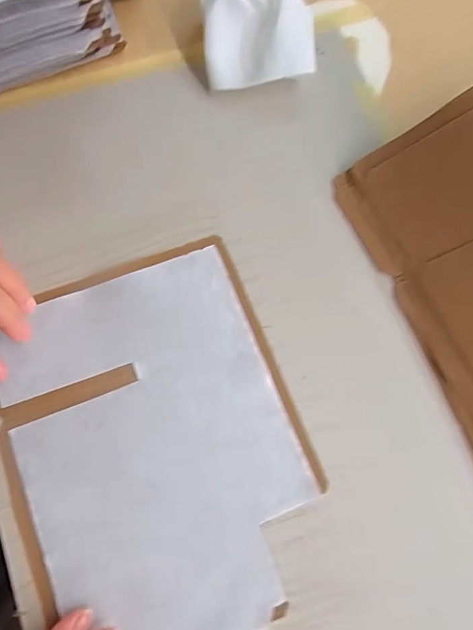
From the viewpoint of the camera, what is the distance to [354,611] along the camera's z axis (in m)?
0.30

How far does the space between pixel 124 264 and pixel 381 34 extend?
295 mm

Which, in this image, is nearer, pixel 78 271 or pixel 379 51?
pixel 78 271

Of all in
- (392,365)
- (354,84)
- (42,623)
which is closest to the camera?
(42,623)

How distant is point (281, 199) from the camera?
13.14 inches

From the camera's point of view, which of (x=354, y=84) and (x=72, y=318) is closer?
(x=72, y=318)

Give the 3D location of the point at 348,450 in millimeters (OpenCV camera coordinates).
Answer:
(70, 88, 315)

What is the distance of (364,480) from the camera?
31.3 cm

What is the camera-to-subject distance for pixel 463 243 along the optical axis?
318 mm

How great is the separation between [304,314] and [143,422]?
138 millimetres

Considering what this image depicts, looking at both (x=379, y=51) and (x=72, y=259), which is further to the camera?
(x=379, y=51)

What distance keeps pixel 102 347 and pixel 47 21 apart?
0.750 ft

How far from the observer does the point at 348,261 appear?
1.114 feet

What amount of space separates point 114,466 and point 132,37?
34.2 cm

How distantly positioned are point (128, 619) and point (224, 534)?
0.247ft

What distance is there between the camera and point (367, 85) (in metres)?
0.36

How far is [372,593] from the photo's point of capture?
11.86 inches

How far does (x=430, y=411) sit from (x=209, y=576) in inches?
7.23

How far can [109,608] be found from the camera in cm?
26.8

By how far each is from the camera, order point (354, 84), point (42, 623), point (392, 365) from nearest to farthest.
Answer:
point (42, 623) → point (392, 365) → point (354, 84)

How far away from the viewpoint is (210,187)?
32.3 cm

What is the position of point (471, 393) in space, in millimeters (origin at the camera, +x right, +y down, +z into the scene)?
(152, 50, 326)

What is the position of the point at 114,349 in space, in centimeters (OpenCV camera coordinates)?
(-8.8, 2.2, 29.2)
